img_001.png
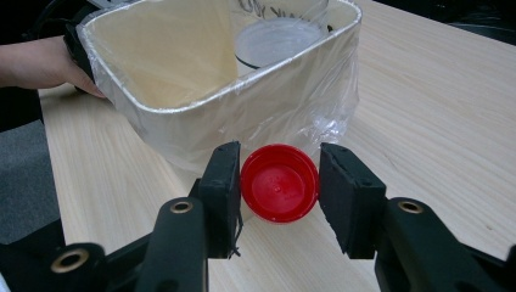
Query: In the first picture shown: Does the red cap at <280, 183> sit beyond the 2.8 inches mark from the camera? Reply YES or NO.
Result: YES
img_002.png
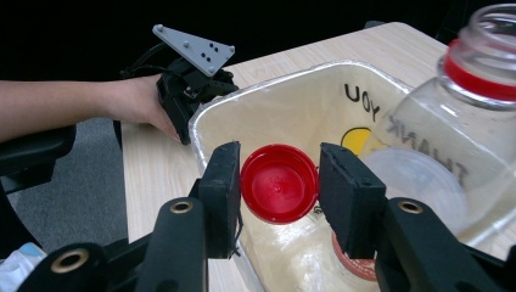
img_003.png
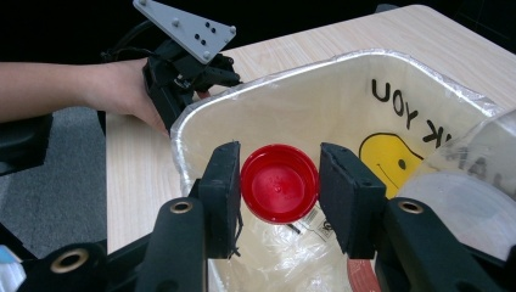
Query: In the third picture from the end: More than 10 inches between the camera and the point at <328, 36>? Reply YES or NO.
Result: NO
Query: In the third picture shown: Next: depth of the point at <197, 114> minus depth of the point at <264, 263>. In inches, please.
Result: -2.8 inches
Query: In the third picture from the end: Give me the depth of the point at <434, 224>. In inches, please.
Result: 2.5 inches
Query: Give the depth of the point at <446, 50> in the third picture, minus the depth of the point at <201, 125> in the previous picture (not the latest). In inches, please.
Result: 8.8 inches
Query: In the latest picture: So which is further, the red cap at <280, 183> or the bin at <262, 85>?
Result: The bin
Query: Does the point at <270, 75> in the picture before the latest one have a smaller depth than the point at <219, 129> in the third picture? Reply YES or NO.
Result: NO
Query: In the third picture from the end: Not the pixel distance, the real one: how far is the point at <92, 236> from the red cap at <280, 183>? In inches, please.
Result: 8.7 inches
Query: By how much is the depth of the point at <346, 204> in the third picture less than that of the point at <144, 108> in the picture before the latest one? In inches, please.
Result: 9.8 inches
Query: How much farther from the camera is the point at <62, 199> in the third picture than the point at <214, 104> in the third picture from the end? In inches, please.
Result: 33.9 inches
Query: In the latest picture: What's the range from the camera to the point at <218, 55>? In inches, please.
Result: 12.2 inches
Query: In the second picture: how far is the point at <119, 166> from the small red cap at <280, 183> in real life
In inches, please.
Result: 48.1 inches
